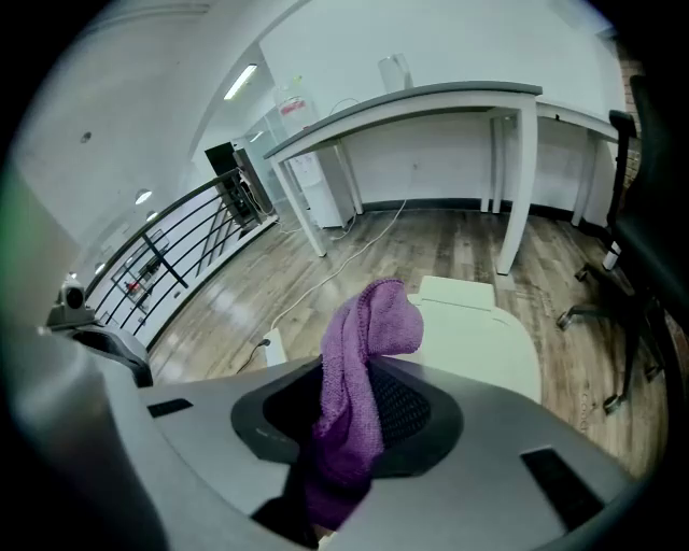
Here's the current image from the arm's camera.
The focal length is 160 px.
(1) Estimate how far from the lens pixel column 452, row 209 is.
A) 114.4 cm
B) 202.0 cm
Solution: A) 114.4 cm
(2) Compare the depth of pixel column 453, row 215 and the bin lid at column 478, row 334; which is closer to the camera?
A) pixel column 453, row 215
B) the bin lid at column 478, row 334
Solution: B) the bin lid at column 478, row 334
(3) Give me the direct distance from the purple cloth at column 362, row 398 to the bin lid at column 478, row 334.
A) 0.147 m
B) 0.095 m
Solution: A) 0.147 m
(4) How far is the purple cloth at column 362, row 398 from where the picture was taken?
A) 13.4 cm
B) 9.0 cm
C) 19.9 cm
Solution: B) 9.0 cm
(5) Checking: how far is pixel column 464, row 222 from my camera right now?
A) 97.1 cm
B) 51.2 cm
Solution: A) 97.1 cm
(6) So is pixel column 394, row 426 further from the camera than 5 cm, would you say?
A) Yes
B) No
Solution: A) Yes
